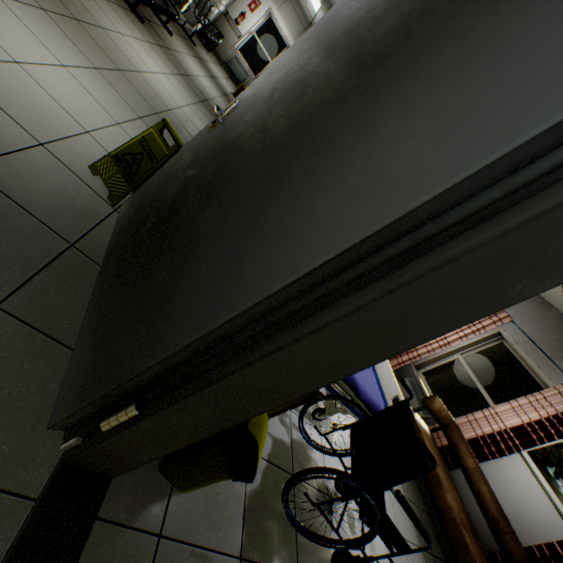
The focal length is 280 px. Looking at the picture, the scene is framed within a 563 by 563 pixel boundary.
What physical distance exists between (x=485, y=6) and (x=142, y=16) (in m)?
6.41

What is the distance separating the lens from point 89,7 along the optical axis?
10.6 feet

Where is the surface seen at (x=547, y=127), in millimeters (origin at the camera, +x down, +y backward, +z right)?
(-263, -479, 453)

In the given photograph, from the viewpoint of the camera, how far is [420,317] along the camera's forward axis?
632 millimetres

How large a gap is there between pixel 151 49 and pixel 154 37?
79 centimetres

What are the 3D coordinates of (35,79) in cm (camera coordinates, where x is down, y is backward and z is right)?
(-136, -189, -165)

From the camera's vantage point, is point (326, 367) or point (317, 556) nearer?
point (326, 367)

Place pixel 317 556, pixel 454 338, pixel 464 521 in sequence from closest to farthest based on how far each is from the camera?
pixel 317 556, pixel 464 521, pixel 454 338

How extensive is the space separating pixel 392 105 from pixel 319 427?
8.92 feet

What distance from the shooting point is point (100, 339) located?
3.59 feet

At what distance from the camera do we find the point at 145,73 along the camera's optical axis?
12.0 ft

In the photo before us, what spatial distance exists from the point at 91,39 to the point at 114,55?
27 cm

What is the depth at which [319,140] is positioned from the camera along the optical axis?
87cm

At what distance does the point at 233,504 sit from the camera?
1.50m

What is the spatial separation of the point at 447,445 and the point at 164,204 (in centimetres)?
526

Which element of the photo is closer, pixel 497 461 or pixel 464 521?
pixel 464 521

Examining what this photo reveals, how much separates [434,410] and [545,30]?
14.9ft

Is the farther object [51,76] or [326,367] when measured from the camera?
[51,76]

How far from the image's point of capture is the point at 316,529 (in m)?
1.95

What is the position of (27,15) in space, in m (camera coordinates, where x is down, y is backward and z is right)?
(-2.06, -2.18, -1.97)

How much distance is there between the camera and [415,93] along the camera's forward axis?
0.72 m

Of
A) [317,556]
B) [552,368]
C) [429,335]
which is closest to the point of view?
[429,335]

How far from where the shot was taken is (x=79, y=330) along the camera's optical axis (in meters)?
1.30
